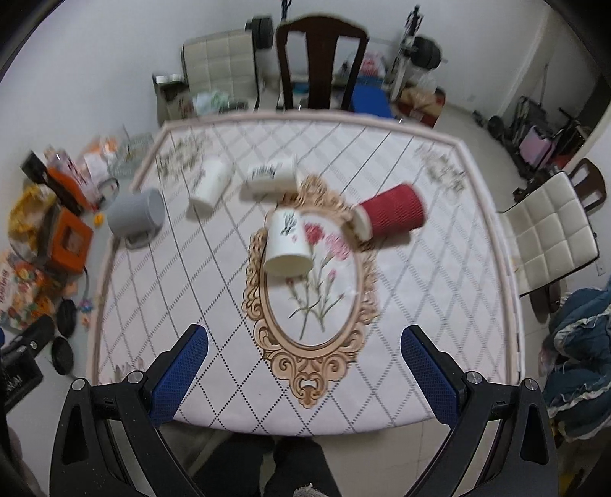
[request] If you trim the photo inward from its left edge, which gets cut off first, the white paper cup at (287, 250) or the red paper cup at (395, 211)?
[reply] the white paper cup
[request] In a left-right flipped copy of this picture, which side would the white paper cup at (287, 250) be on relative to the red paper cup at (395, 211), left or right?
[reply] right
